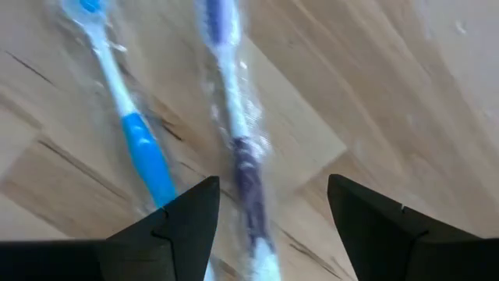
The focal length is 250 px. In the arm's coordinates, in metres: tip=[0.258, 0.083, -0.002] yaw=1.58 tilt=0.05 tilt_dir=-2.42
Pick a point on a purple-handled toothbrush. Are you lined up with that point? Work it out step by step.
Purple-handled toothbrush: at (243, 159)
Going straight down, the gripper lands at: (278, 179)
Offset right in the picture: about -0.015 m
Offset up in the picture: about 0.009 m
Picture right, in the arm's axes = (cos(yaw), sin(yaw)) = (cos(1.58), sin(1.58)) = (-0.009, 1.000)
Picture up, in the arm's axes = (-sin(yaw), cos(yaw)) = (-1.000, -0.009)
Move = offset right * picture right + offset up * picture up = -0.015 * (-0.009, 1.000) + 0.009 * (-1.000, -0.009) = (-0.009, -0.015) m
Target = tip + move = (0.258, 0.083) + (-0.009, -0.015) = (0.249, 0.068) m
Length of the move = sqrt((-0.009)^2 + (-0.015)^2) = 0.017 m
Lined up (within 0.02 m)? 0.017 < 0.02, so yes
